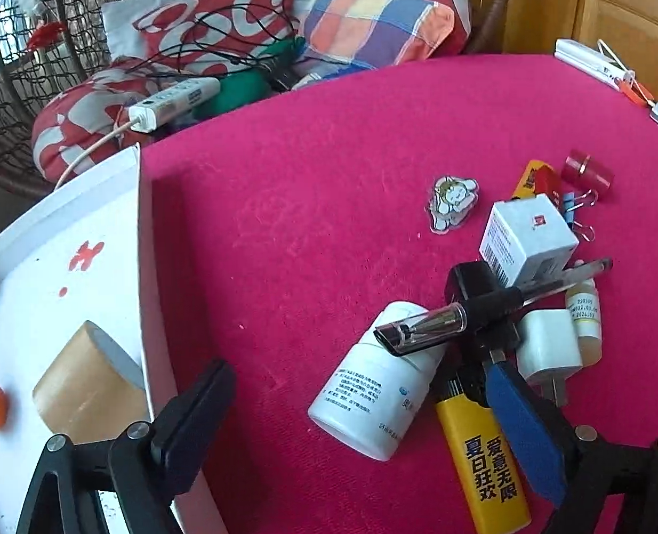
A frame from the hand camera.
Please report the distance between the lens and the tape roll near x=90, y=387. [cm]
11.1 centimeters

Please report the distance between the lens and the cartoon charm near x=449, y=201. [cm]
18.2 centimeters

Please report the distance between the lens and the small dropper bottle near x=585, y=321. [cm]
11.9 centimeters

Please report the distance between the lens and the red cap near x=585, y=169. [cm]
17.8 centimeters

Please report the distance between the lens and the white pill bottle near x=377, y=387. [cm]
10.4 centimeters

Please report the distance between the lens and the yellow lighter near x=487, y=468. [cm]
9.8 centimeters

